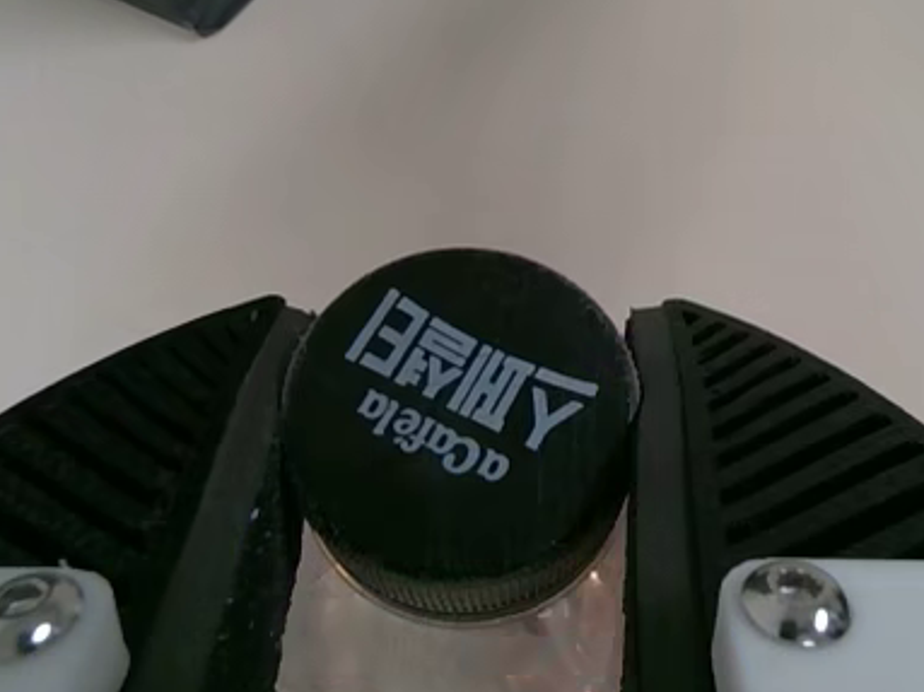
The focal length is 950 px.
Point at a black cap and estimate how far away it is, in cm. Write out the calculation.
Position in the image: (459, 401)
Edges: (432, 612), (480, 251)
Apparent span = √((480 - 432)² + (612 - 251)²) = 364 px
Physical span ≈ 4.0 cm
Depth = focal length · physical span / apparent span = 950 · 4.0 / 364 = 10.4 cm
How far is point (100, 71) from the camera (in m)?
0.416
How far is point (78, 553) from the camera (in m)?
0.079
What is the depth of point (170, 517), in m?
0.084
